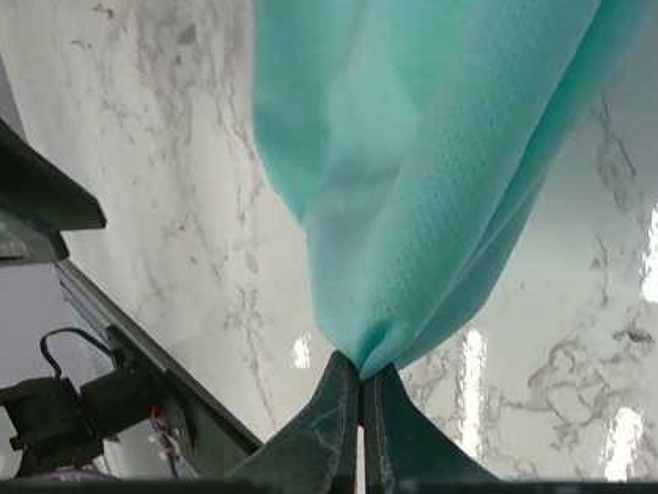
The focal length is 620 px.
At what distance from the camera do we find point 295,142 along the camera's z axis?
10.21 inches

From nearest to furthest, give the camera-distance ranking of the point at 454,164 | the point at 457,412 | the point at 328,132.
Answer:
the point at 454,164 < the point at 328,132 < the point at 457,412

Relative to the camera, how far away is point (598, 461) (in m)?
0.211

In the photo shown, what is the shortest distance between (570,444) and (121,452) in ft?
2.744

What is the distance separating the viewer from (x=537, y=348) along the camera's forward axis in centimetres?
21.8

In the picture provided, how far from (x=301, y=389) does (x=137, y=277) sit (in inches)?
10.52

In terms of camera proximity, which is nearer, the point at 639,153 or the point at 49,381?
the point at 639,153

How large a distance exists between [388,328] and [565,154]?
0.093 meters

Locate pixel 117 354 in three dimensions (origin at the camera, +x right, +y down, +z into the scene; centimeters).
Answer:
(-23.7, 12.2, 70.3)

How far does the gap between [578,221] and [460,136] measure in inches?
3.24

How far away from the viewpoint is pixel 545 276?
0.205m

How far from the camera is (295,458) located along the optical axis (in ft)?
0.272

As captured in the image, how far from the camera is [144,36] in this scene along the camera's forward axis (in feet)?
1.312

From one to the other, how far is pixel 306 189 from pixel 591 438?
0.145 meters

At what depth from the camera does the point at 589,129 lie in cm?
17.6

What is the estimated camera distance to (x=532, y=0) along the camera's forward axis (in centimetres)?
11.8

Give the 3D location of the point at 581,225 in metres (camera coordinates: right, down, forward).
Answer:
(0.079, -0.007, 0.188)

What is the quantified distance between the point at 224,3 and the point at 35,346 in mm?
758

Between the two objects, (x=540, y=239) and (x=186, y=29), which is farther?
(x=186, y=29)

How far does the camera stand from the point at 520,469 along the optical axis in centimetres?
24.6

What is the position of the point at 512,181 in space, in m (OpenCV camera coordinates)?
(0.040, -0.014, 0.134)

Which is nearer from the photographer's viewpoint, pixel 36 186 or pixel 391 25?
pixel 391 25

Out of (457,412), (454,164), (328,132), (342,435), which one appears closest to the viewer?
(342,435)
